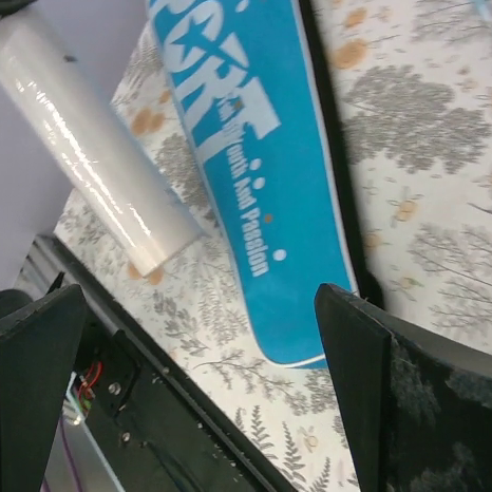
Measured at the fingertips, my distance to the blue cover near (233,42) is 42cm.
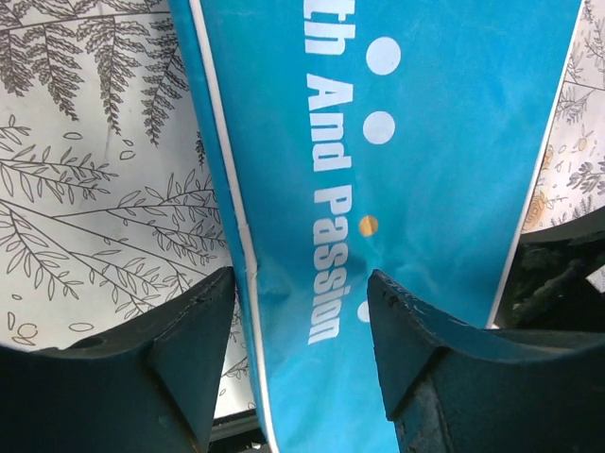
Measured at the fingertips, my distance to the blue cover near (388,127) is 7cm.
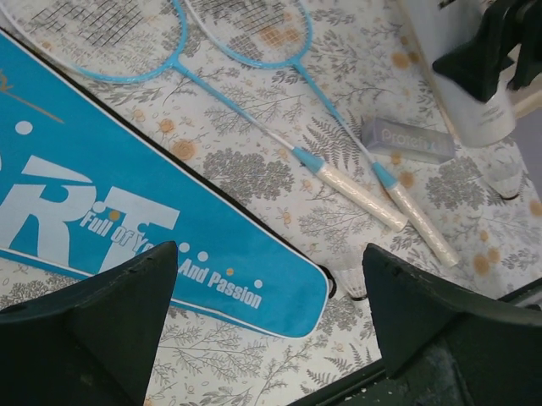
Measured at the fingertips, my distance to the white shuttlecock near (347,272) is 32cm.
